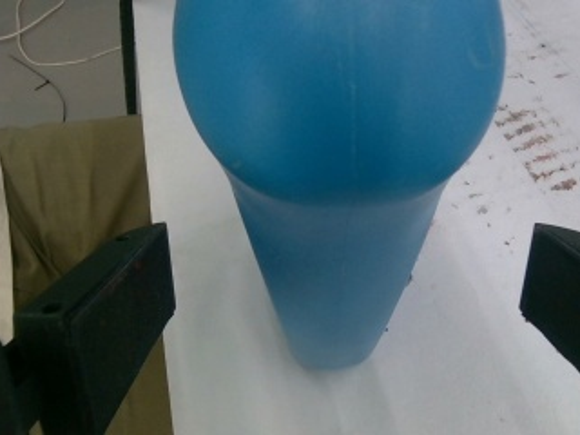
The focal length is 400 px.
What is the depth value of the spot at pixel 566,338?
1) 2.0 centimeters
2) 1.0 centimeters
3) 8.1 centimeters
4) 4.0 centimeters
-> 3
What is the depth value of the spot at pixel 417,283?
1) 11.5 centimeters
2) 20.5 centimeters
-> 2
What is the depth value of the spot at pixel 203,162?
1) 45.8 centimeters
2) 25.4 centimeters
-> 2
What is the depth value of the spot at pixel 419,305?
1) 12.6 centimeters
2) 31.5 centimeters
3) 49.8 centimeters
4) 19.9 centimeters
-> 4
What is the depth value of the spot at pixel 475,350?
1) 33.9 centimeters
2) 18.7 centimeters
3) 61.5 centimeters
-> 2
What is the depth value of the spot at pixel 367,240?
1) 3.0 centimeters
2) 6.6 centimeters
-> 2
